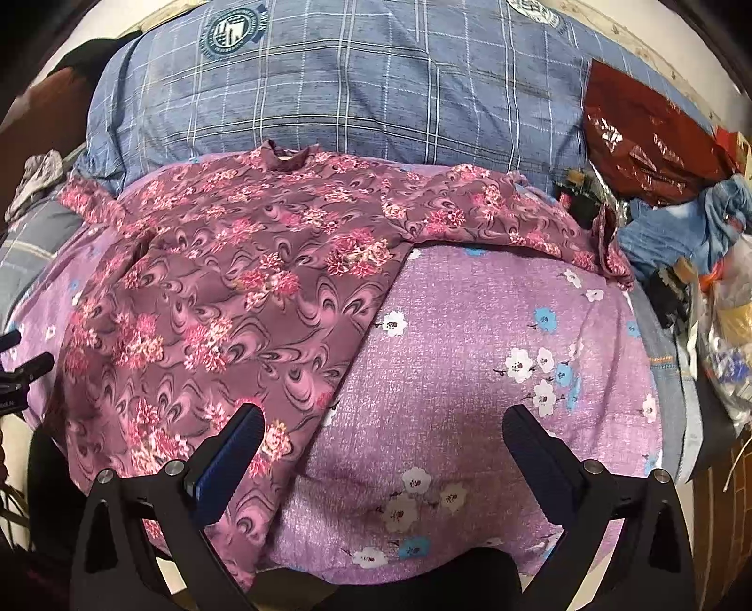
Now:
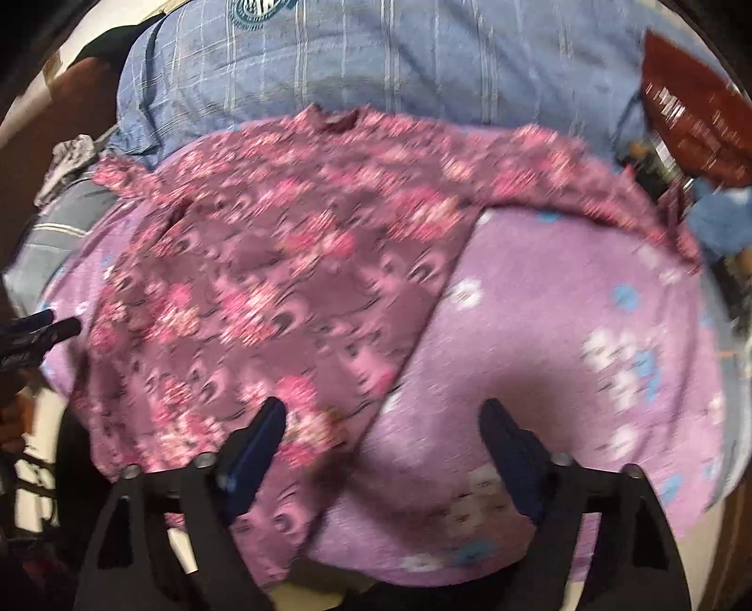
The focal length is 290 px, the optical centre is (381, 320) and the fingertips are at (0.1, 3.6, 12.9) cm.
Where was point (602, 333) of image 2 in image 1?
[522, 351]
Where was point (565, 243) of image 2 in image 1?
[490, 273]
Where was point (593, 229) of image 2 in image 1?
[520, 257]
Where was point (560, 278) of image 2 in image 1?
[484, 304]
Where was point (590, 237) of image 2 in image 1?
[515, 265]
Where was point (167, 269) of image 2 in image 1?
[134, 300]
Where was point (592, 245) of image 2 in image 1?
[517, 272]
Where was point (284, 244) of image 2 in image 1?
[239, 280]
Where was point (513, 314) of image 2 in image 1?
[437, 338]
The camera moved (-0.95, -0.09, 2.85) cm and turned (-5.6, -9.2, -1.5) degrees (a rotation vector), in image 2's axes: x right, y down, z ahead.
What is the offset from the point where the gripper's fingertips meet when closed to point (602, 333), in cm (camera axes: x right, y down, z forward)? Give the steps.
Match in image 1: (522, 351)
Lens distortion: too large to triangulate
Depth by eye ≈ 14.2 cm
Right of the camera ≈ 13.8 cm
Down from the camera ≈ 0.8 cm
From the fingertips = (right, down, depth) - fingertips = (13.8, 0.8, 14.2) - (0.1, 3.6, 12.9) = (13.7, -2.8, 1.3) cm
Is that point where the fingertips would close? no
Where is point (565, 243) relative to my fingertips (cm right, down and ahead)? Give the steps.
Match in image 1: (490, 273)
Lens distortion: too large to triangulate
Depth by eye ≈ 18.1 cm
Right of the camera ≈ 13.9 cm
Down from the camera ≈ -5.8 cm
From the fingertips = (right, down, depth) - fingertips = (13.9, -5.8, 18.1) - (0.1, 3.6, 12.9) = (13.8, -9.4, 5.2) cm
Is that point where the fingertips would close? no
